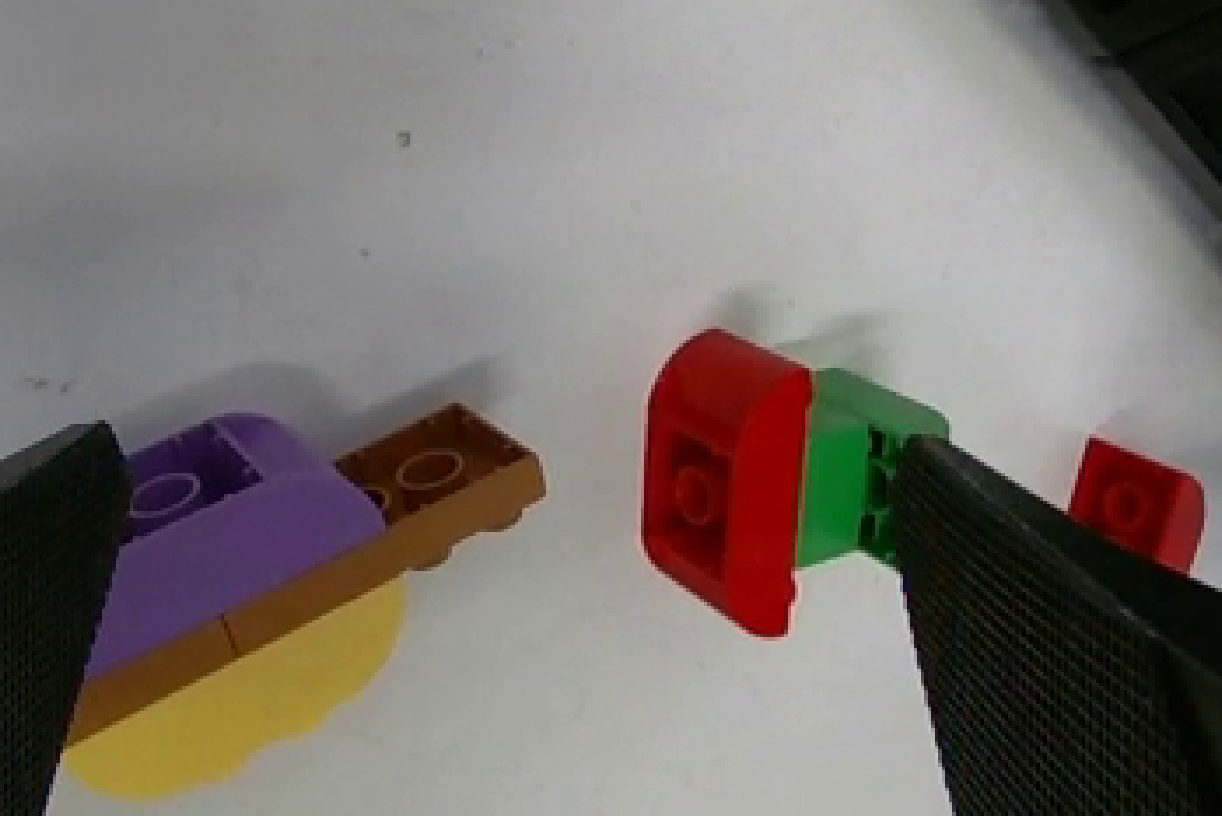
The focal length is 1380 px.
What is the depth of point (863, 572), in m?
0.361
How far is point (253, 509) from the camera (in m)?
0.227
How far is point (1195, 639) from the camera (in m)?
0.091
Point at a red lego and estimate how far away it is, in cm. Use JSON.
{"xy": [1139, 502], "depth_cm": 39.3}
